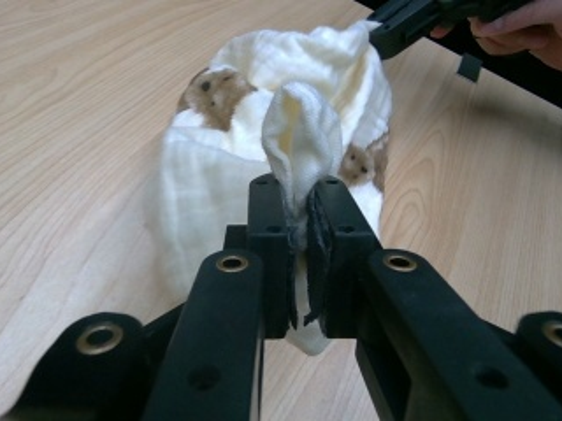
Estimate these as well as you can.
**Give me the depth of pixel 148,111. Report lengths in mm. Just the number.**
237

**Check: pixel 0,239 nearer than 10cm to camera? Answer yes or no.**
No

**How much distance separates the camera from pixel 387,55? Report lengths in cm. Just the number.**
23.5

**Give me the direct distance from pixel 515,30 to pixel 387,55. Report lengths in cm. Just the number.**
10.5

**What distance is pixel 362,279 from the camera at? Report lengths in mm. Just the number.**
78

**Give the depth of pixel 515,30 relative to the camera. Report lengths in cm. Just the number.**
26.6

